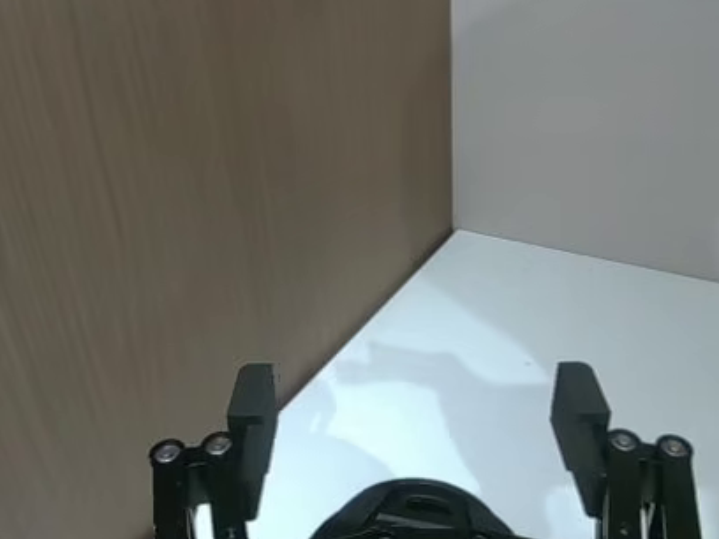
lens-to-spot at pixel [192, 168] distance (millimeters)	357
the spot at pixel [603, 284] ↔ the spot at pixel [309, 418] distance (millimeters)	283
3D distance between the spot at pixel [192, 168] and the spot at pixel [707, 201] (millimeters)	417
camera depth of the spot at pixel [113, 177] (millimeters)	315
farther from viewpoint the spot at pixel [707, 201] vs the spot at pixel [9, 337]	spot at pixel [707, 201]
